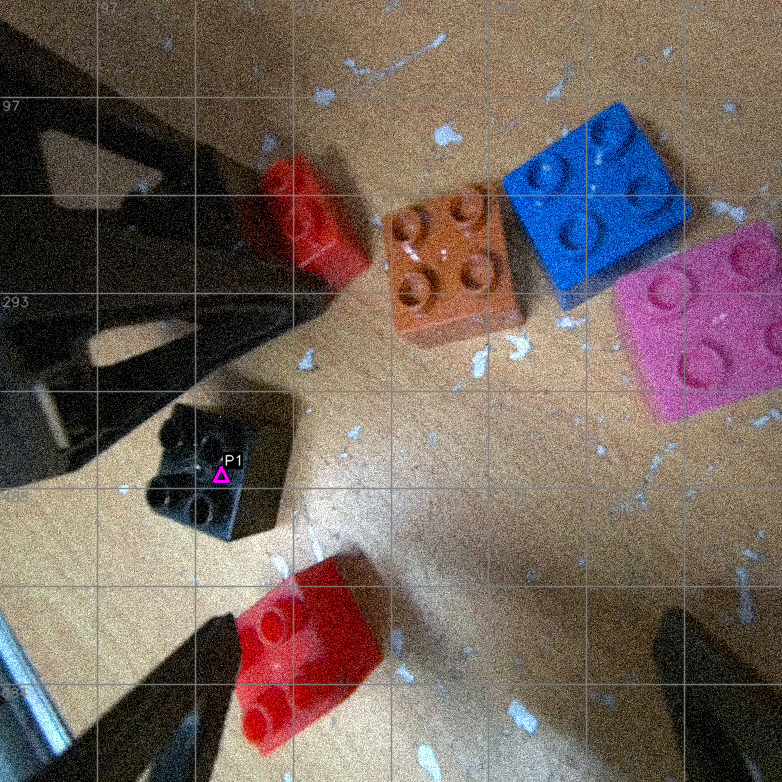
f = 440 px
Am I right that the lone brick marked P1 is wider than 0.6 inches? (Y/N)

Y

